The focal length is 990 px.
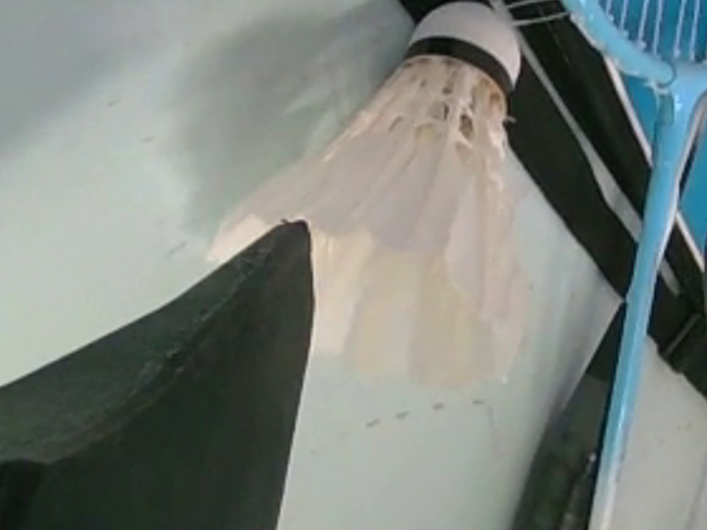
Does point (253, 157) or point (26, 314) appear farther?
point (253, 157)

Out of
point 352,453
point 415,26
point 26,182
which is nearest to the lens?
point 26,182

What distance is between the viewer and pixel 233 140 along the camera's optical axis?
0.205 metres

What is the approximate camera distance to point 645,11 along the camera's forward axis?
260 millimetres

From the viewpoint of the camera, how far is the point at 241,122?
20.5 cm

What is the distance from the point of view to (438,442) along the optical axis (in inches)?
11.30

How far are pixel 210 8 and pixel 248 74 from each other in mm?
16

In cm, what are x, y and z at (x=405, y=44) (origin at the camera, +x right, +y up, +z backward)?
(1.2, 5.2, -23.0)

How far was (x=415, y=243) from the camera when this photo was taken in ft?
0.660

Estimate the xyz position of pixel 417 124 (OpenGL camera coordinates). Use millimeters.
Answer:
(13, 29, -203)

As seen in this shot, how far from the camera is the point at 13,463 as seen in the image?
74mm

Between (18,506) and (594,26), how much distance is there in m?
0.202

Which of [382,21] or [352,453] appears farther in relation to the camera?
[352,453]

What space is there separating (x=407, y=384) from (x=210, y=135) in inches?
3.91

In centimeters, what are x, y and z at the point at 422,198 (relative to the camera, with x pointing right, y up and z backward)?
(1.4, 1.4, -20.0)

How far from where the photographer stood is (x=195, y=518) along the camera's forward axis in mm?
105

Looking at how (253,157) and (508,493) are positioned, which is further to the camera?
(508,493)

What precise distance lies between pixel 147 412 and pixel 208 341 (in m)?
0.017

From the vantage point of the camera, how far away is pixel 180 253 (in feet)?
0.672

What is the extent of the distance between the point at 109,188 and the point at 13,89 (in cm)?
2.6

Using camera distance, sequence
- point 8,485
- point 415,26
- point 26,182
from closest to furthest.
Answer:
point 8,485
point 26,182
point 415,26

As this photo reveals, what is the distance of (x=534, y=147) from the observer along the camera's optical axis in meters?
0.275

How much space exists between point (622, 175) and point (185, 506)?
0.770ft
